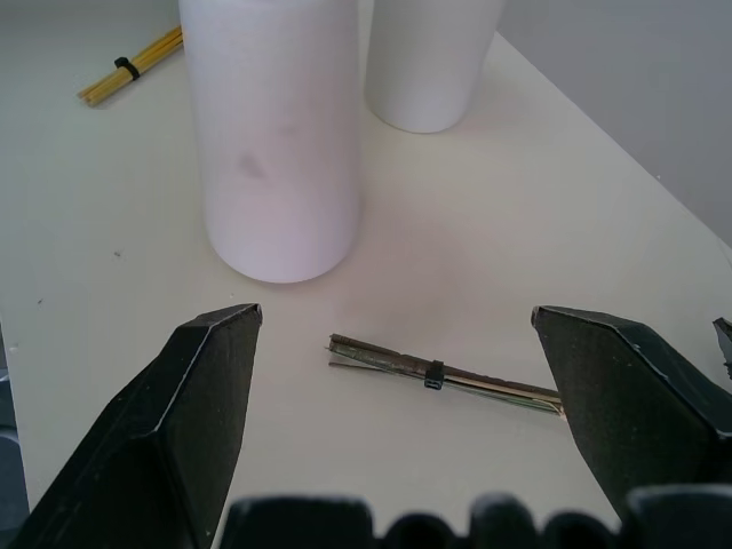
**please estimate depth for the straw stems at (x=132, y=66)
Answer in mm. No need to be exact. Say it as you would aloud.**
Three hundred two millimetres.

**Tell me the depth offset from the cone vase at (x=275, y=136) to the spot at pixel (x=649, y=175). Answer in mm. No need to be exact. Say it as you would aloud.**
One hundred seventy-eight millimetres.

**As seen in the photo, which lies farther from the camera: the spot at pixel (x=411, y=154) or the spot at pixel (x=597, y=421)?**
The spot at pixel (x=411, y=154).

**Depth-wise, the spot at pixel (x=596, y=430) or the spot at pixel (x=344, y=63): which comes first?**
The spot at pixel (x=596, y=430).

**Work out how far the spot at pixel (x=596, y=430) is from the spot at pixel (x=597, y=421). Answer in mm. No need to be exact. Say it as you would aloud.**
Two millimetres.

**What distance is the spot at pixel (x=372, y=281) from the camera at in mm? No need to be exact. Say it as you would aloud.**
Two hundred forty-eight millimetres.

